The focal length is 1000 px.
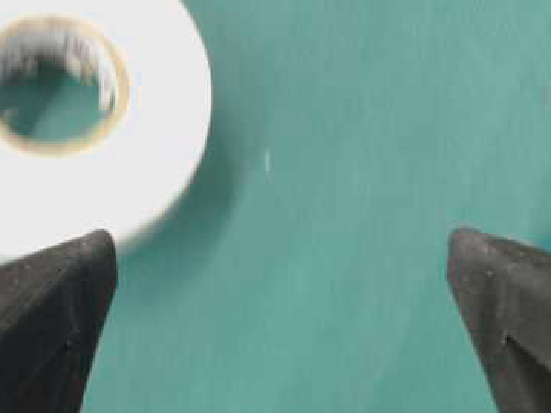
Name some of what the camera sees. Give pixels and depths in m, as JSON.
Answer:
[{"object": "white tape", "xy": [43, 94], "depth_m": 0.246}]

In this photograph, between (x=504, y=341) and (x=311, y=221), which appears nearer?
(x=504, y=341)

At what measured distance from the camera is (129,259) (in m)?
0.24

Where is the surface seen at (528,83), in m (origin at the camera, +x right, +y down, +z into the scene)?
(0.069, -0.034, 0.276)

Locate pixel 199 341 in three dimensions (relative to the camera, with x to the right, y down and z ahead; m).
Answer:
(-0.018, 0.032, 0.237)

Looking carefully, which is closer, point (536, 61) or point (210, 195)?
point (210, 195)

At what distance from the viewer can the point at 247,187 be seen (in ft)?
0.82

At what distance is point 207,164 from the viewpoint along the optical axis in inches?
9.88

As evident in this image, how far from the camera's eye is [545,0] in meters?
0.28

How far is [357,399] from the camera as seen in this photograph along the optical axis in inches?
9.44

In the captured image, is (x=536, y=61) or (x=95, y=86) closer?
(x=95, y=86)

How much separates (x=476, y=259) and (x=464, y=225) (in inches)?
4.69

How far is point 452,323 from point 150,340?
7.6 cm

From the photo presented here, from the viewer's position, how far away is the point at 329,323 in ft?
0.80

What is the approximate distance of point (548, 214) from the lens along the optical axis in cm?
26.5

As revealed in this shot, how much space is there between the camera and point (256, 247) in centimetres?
24.7

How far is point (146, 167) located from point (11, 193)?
0.03 meters

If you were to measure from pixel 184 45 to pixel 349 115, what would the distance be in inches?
1.97
